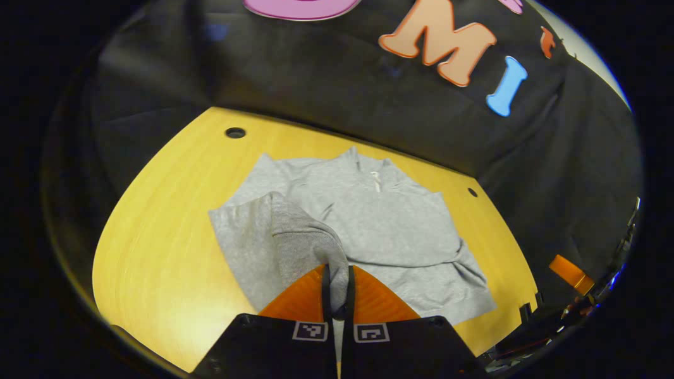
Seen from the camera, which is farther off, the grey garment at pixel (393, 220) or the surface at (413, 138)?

The surface at (413, 138) lies farther out.

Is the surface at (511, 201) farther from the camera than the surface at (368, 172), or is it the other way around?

It would be the surface at (511, 201).

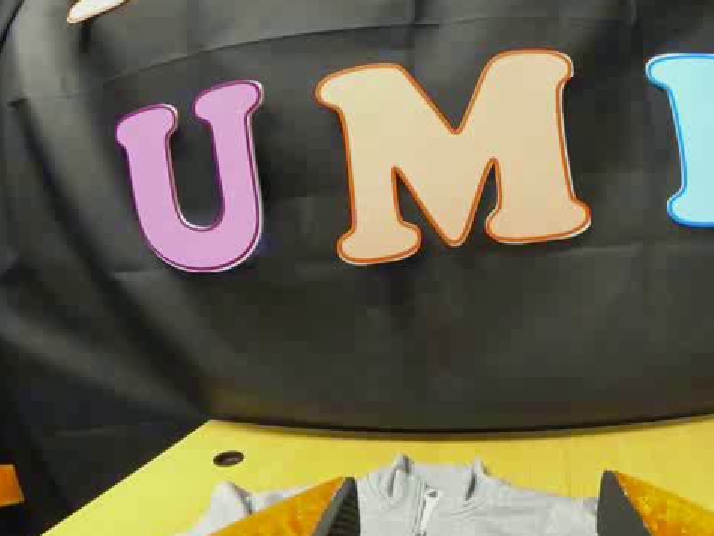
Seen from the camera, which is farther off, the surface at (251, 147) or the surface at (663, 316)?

The surface at (251, 147) lies farther out.

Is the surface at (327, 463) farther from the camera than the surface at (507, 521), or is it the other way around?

It would be the surface at (327, 463).

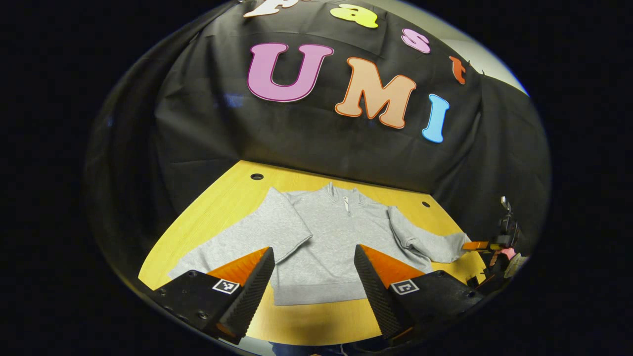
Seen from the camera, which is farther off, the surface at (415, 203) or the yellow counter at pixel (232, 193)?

The surface at (415, 203) lies farther out.

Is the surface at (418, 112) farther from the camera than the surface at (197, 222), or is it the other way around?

It would be the surface at (418, 112).

